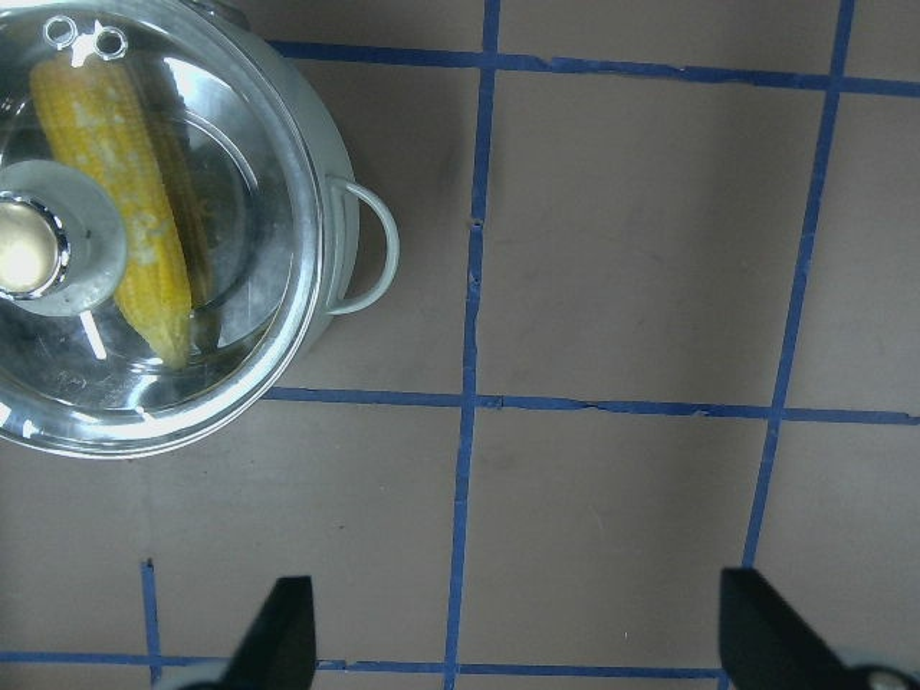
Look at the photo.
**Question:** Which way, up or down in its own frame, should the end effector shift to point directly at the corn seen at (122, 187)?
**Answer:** up

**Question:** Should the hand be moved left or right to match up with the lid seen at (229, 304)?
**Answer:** left

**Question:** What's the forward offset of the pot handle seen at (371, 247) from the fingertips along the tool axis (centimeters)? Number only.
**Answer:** 31.8

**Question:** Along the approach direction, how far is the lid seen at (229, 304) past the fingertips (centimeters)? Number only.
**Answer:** 26.6

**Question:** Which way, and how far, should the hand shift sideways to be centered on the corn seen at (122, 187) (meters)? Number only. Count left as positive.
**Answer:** +0.200

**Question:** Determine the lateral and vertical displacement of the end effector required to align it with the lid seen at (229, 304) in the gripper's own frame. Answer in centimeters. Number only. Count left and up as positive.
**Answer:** +16.1, +6.0

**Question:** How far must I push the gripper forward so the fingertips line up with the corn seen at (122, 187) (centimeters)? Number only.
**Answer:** 21.8

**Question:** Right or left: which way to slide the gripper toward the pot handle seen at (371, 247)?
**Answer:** left

